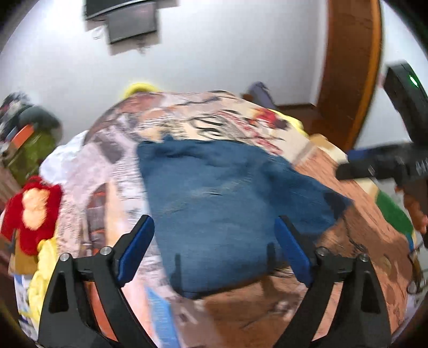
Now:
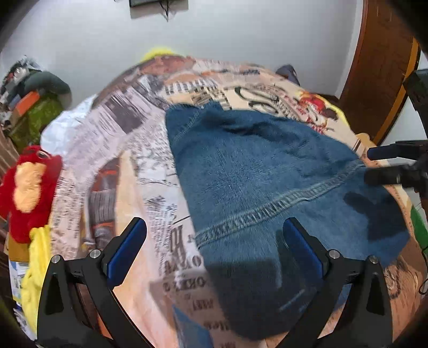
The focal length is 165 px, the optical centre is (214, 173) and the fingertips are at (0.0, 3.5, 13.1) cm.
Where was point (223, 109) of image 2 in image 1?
[174, 140]
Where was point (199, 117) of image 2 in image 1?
[154, 150]
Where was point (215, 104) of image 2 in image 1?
[170, 137]
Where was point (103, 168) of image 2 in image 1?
[95, 191]
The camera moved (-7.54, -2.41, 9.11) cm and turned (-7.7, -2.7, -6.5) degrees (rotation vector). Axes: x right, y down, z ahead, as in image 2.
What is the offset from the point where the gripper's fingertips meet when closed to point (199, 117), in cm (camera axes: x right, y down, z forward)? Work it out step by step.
In image 1: (154, 150)
Lens distortion: too large to triangulate
Estimated depth ~ 20.9 cm
Right of the camera ~ -2.0 cm
Down from the camera ~ -7.4 cm
Offset = (right, down, depth) - fingertips = (-2.0, -7.4, 20.9) - (0.0, 3.5, 13.1) = (-2.0, -10.9, 7.8) cm
Between the fingers? no
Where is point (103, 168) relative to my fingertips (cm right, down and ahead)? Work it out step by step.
In image 1: (95, 191)
Lens distortion: too large to triangulate
Estimated depth ~ 25.3 cm
Right of the camera ~ -20.5 cm
Down from the camera ~ -0.9 cm
Offset = (right, down, depth) - fingertips = (-20.5, -0.9, 25.3) - (0.0, 3.5, 13.1) = (-20.5, -4.4, 12.2) cm
Between the fingers? no
